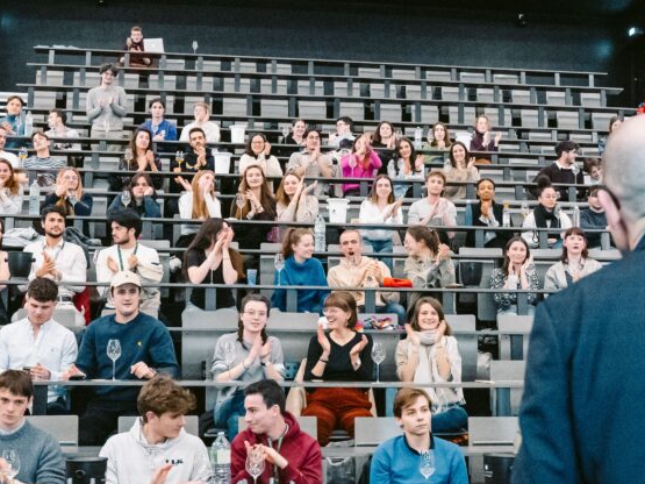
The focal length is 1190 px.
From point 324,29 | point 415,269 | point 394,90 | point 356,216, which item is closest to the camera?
point 415,269

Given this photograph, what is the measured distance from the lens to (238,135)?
10970mm

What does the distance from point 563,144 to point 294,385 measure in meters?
5.56

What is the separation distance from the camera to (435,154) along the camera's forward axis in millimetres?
10270

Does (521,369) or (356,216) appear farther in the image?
(356,216)

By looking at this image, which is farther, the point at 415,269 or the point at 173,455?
the point at 415,269

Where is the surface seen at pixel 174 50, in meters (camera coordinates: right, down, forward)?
(-1.86, -2.44, 15.80)

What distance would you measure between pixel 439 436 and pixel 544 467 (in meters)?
4.05

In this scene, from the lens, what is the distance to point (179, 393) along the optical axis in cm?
417

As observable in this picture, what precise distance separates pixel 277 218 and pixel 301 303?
1.24 m

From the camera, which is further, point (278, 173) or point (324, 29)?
point (324, 29)

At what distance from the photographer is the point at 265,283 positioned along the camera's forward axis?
732 cm

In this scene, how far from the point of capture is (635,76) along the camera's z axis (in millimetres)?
15694

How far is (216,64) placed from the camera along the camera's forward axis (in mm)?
13929

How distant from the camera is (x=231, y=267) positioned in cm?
681

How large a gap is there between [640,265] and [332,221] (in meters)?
6.81

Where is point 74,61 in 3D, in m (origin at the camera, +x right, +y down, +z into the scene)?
(-3.08, -2.27, 15.65)

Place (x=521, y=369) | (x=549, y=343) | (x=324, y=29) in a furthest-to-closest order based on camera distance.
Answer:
(x=324, y=29), (x=521, y=369), (x=549, y=343)

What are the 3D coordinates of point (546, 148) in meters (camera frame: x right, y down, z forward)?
(2.25, -0.94, 11.87)

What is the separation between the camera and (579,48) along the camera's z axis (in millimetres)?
16106

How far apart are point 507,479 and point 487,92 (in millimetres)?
8892

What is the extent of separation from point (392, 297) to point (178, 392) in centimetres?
289

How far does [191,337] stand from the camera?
6.20 metres
